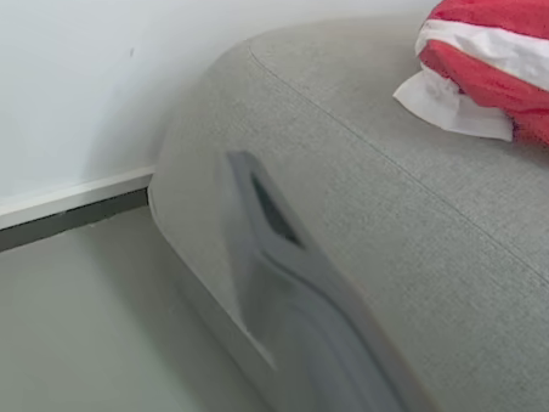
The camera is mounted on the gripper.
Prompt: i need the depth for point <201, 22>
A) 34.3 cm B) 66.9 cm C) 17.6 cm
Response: B

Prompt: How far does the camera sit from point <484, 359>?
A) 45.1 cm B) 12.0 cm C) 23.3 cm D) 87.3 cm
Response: A

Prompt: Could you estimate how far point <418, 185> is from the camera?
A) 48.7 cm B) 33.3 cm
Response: A

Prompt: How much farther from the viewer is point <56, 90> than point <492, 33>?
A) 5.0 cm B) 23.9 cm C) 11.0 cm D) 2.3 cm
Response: C

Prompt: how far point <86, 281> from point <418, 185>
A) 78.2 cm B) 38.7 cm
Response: B

